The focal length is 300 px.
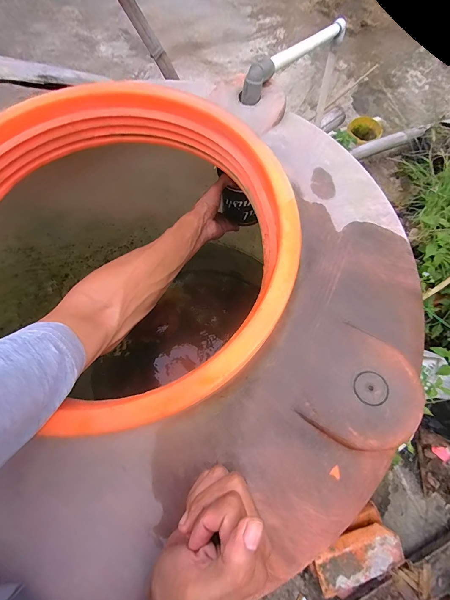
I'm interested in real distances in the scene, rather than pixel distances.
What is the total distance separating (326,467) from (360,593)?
3.706 feet

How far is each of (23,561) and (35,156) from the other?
1.519ft

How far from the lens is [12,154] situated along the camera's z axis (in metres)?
0.390

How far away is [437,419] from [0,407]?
1507 millimetres

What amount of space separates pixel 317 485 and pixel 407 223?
131.6 centimetres

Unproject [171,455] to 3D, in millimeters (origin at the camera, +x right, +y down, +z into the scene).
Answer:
(-52, 150, 294)

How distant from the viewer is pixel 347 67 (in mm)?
1770

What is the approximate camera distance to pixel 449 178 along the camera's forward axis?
4.131 ft

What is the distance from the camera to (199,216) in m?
0.500

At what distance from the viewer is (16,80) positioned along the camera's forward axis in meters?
0.443

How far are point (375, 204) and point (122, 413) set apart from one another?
1.376ft

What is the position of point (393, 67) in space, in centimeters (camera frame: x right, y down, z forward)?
(99.4, -137.1, 179.8)

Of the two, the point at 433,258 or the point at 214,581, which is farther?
the point at 433,258

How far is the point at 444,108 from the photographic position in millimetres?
1678

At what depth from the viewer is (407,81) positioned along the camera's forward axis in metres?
1.782

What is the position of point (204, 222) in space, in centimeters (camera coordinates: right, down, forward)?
(-3.5, -12.8, 50.5)

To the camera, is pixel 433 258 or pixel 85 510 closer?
pixel 85 510

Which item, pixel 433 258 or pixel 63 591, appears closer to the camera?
pixel 63 591

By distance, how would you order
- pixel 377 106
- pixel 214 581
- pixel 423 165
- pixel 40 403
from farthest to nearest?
pixel 377 106 → pixel 423 165 → pixel 40 403 → pixel 214 581

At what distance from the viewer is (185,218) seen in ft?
1.601

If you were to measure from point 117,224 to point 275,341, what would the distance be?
2.550 ft

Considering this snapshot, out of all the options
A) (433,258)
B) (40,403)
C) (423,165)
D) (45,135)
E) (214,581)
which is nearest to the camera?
(214,581)

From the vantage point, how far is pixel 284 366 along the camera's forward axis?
0.325m
